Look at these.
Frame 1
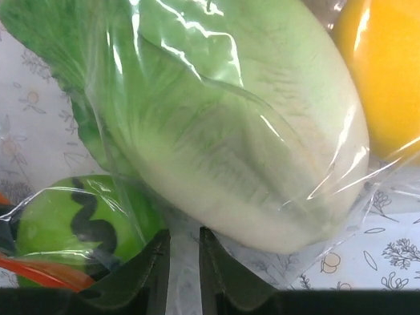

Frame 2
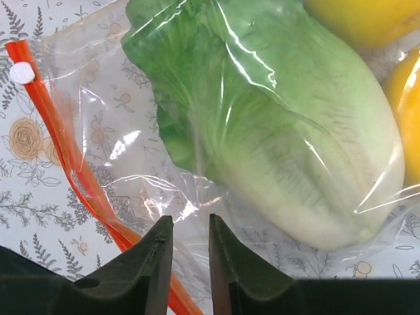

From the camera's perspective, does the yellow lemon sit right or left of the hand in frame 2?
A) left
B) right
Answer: B) right
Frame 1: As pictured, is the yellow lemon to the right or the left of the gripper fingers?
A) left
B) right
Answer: B) right
